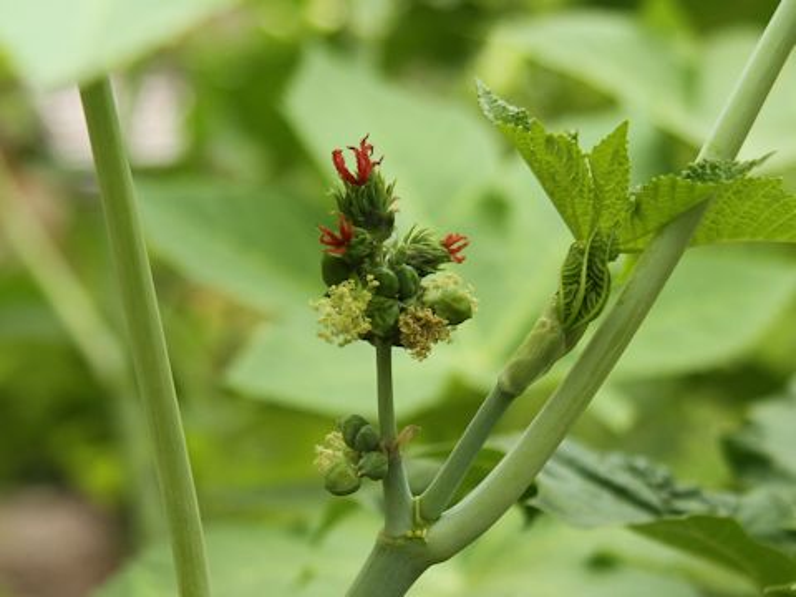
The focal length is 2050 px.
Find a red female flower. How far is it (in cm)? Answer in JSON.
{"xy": [360, 163], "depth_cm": 51.2}
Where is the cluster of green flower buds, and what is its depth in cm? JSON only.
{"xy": [387, 269], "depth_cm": 51.5}
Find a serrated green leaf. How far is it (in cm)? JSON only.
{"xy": [567, 166], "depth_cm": 53.1}
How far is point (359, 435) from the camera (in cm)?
51.8
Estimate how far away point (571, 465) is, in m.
0.653
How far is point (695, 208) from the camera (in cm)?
53.0
